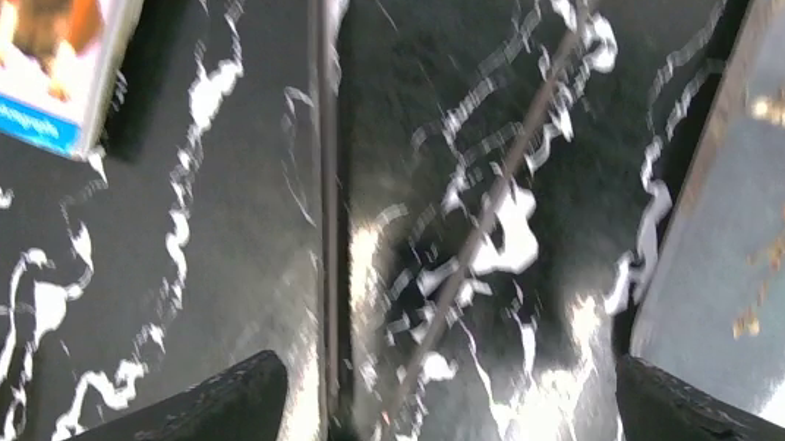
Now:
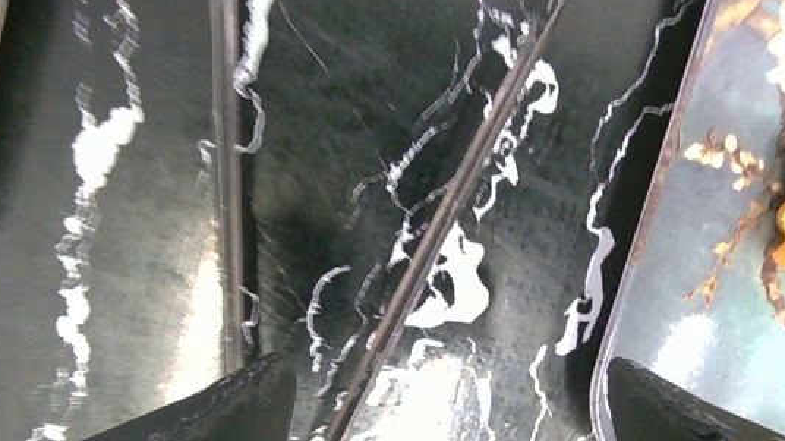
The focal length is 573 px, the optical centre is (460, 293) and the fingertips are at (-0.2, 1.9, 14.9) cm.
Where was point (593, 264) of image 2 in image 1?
[648, 222]
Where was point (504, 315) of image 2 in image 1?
[553, 267]
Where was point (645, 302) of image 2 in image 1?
[701, 262]
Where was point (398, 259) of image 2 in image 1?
[454, 206]
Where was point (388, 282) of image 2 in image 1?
[443, 227]
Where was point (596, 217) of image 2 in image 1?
[653, 175]
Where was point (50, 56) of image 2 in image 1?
[177, 19]
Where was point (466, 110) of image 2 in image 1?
[524, 66]
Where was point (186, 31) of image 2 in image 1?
[285, 0]
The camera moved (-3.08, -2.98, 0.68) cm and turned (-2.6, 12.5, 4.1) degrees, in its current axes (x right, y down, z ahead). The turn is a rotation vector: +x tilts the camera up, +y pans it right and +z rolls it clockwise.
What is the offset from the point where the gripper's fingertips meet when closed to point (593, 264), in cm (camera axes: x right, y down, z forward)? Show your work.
Same point in image 1: (648, 222)
Lens distortion: small
Without the rotation = (648, 222) rotated by (2.6, -12.5, -4.1) degrees = (512, 191)
Parallax in x = 512 - 593 = -81 px
Pixels from centre = 512 - 460 = 52 px
Depth = (focal length · move right - pixels from centre · move ahead) / parallax = (573 · (-3.08) - 52 · 0.68) / (-81) = (-1764.84 - 35.36) / (-81) = -1800.2 / (-81) = 22.2 cm
Right of the camera = (x - centre x) · depth / focal length = (593 - 460) · 22.2 / 573 = 5.2 cm
Down from the camera = (y - centre y) · depth / focal length = (264 - 293) · 22.2 / 573 = -1.1 cm
Offset = (right, down, depth) - fingertips = (5.2, -1.1, 22.2) - (-0.2, 1.9, 14.9) = (5.4, -3.0, 7.3) cm
Would the fingertips close on that exact spot? no
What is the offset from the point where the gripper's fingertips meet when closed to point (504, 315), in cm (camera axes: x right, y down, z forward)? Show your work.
Same point in image 1: (553, 267)
Lens distortion: small
Without the rotation = (553, 267) rotated by (2.6, -12.5, -4.1) degrees = (424, 239)
Parallax in x = 424 - 504 = -80 px
Pixels from centre = 424 - 460 = -36 px
Depth = (focal length · move right - pixels from centre · move ahead) / parallax = (573 · (-3.08) - (-36) · 0.68) / (-80) = (-1764.84 - (-24.48)) / (-80) = -1740.36 / (-80) = 21.8 cm
Right of the camera = (x - centre x) · depth / focal length = (504 - 460) · 21.8 / 573 = 1.7 cm
Down from the camera = (y - centre y) · depth / focal length = (315 - 293) · 21.8 / 573 = 0.8 cm
Offset = (right, down, depth) - fingertips = (1.7, 0.8, 21.8) - (-0.2, 1.9, 14.9) = (1.9, -1.1, 6.9) cm
Would the fingertips close on that exact spot? no
